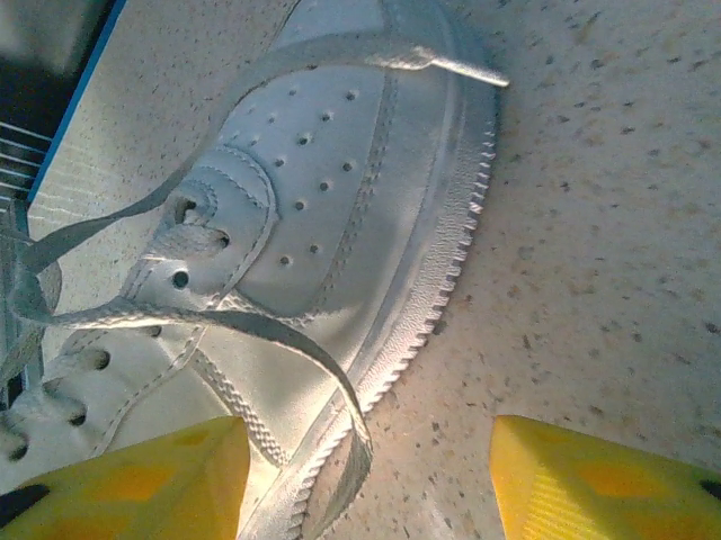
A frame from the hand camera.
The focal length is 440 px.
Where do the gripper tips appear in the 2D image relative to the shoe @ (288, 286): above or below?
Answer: The gripper tips appear below the shoe @ (288, 286) in the 2D image.
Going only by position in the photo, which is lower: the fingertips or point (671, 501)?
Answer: Point (671, 501) is lower in the photo.
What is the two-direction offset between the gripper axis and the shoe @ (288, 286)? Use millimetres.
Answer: It's 19 millimetres left and 22 millimetres up.
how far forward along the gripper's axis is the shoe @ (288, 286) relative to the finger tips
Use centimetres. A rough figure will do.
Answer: About 3 centimetres, forward only.
